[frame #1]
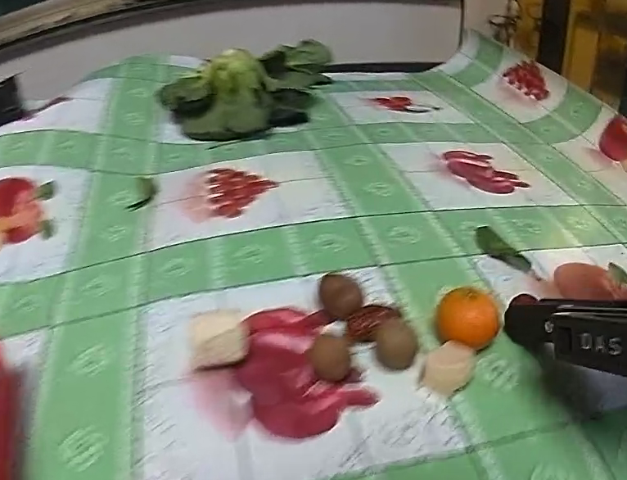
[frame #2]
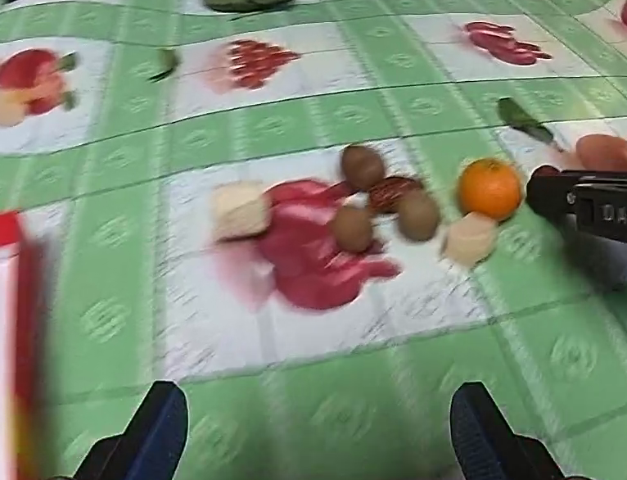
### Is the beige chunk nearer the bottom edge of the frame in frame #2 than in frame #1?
no

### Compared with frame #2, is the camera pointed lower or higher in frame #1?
higher

